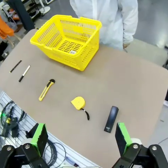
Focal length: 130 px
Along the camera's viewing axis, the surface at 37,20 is 287 cm out.
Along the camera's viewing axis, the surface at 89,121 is 58 cm out.
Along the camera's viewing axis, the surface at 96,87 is 65 cm out.
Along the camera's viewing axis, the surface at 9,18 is 283 cm out.
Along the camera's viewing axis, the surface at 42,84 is 74 cm out.
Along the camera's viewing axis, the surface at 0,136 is 77 cm out.
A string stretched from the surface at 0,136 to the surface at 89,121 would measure 73 cm.
